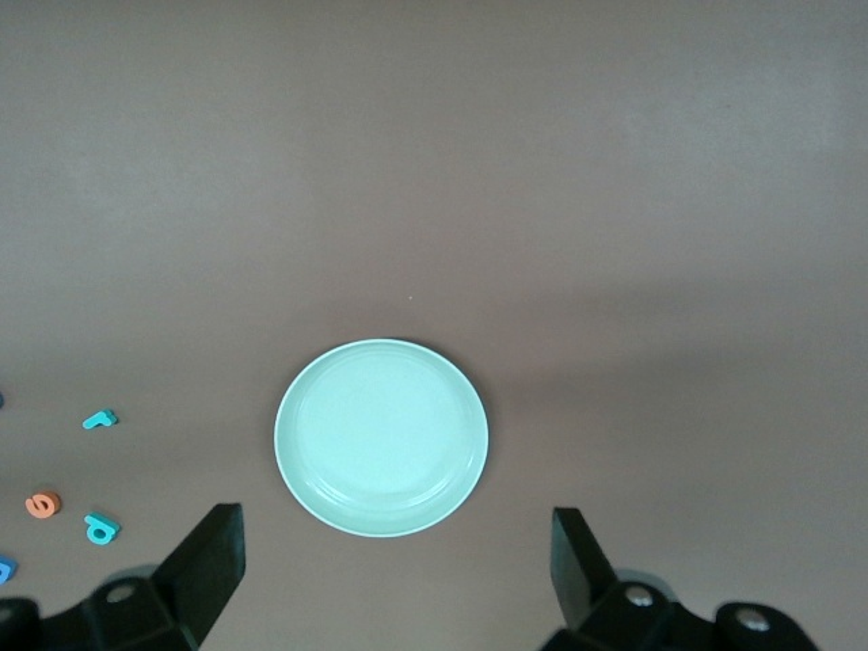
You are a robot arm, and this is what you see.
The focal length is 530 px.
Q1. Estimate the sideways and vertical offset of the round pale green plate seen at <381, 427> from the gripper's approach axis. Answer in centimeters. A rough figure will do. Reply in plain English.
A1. To line the gripper up with the round pale green plate seen at <381, 427> in its own frame, it should move 4 cm to the left and 8 cm down.

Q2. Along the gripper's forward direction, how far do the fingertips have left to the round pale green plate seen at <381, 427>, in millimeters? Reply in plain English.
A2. The gripper's remaining advance to be level with the round pale green plate seen at <381, 427> is 336 mm.

